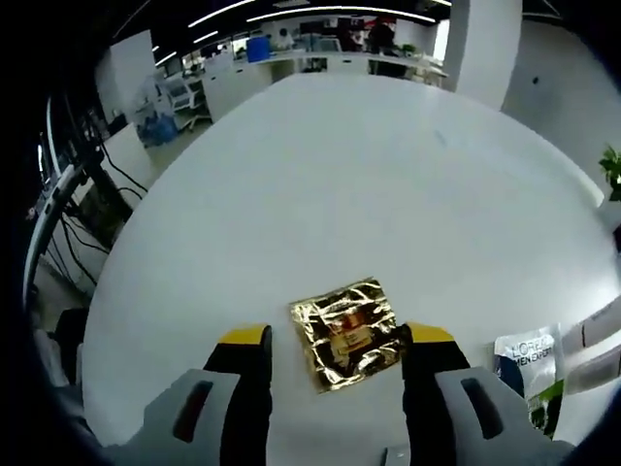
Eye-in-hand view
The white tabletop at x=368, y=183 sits 19.8 cm from the camera.
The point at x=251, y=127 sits 29.5 cm from the camera.
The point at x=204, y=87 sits 160.7 cm from the camera.
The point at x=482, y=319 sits 11.6 cm from the camera.
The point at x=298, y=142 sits 25.1 cm from the camera.
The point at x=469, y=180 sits 20.9 cm from the camera.
